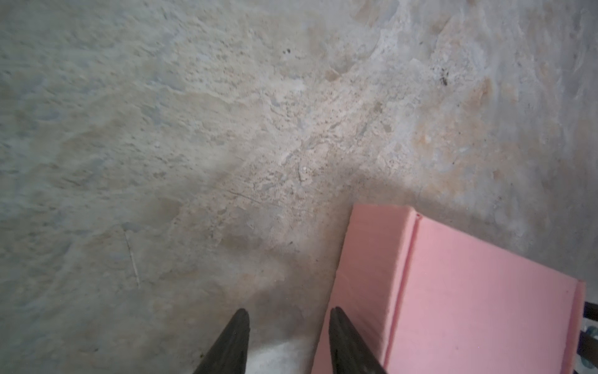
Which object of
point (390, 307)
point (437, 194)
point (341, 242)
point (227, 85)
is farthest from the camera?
point (437, 194)

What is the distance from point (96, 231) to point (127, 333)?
0.142 feet

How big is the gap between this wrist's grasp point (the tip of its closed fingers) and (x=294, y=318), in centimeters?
2.3

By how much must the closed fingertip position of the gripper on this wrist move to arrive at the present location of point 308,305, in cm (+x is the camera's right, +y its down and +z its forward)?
(1.2, 0.5, 2.3)

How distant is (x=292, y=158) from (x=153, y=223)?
0.072 metres

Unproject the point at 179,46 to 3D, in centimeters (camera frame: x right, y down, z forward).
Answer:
(-4.9, -6.4, 9.4)

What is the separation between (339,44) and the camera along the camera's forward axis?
120mm

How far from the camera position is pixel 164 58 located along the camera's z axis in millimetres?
92

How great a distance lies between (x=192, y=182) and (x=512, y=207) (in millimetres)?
246

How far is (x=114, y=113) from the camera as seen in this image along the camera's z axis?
0.286 ft

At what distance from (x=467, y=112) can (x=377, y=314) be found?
159 millimetres

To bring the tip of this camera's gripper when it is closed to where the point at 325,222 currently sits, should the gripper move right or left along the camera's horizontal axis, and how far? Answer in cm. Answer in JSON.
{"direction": "right", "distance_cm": 2.1}

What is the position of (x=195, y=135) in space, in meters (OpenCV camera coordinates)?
(-0.043, -0.028, 0.097)

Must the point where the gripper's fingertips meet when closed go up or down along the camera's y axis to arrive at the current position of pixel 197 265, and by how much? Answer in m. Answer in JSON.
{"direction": "up", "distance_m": 0.022}

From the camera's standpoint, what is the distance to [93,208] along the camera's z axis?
8.6 cm

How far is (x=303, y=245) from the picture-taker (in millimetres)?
115

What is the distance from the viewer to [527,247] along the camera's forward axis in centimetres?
18.3

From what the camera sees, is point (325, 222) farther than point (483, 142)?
No

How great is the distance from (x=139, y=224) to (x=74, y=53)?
0.223ft

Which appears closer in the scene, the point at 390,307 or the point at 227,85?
the point at 390,307

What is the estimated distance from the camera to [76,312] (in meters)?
0.085

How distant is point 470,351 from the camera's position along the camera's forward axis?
0.102 meters

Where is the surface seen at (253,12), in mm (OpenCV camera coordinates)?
(-17, -87, 104)

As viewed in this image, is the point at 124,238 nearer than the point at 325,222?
Yes

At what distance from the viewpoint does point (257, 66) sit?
0.345 feet

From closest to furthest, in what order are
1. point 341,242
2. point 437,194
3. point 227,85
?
point 227,85, point 341,242, point 437,194

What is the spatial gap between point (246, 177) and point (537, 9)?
27.9 cm
